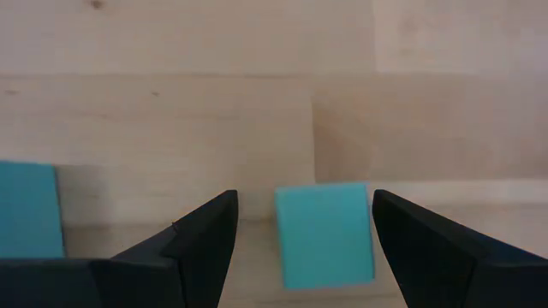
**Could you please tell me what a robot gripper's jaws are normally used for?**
Grasping and holding objects

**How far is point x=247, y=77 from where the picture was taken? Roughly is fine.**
The depth at point x=247, y=77 is 137 mm.

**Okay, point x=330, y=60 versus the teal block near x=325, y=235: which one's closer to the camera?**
In the depth comparison of point x=330, y=60 and the teal block near x=325, y=235, the closer one is the teal block near x=325, y=235.

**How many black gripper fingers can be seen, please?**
Two

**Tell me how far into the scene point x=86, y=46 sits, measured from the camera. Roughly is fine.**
Point x=86, y=46 has a depth from the camera of 129 mm.

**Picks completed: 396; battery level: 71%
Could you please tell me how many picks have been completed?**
396 picks

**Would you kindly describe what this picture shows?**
Two black gripper fingers are positioned on either side of a teal block on a light wooden surface, with another teal object partly visible at the left edge.

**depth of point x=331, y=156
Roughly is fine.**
Seen from the camera, point x=331, y=156 lies at a depth of 138 mm.

